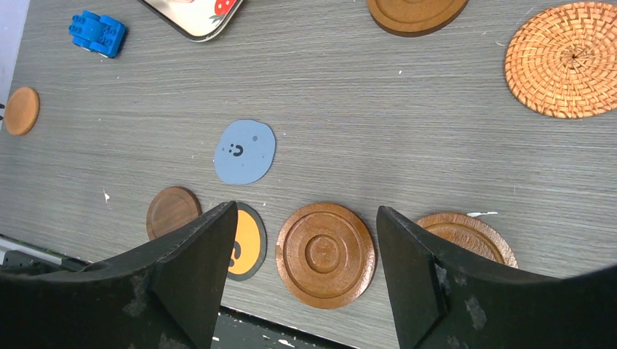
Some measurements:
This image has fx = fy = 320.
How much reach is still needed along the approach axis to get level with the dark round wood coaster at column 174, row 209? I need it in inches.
5.7 inches
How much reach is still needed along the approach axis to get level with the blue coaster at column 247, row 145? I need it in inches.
7.6 inches
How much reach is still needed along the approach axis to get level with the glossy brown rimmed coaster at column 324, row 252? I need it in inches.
2.6 inches
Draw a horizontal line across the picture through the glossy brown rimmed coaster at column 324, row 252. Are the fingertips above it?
yes
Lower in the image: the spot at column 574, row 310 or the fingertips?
the spot at column 574, row 310
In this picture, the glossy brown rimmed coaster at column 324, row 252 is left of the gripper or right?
right
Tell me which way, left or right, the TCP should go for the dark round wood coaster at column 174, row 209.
left
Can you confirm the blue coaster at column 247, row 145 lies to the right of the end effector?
no
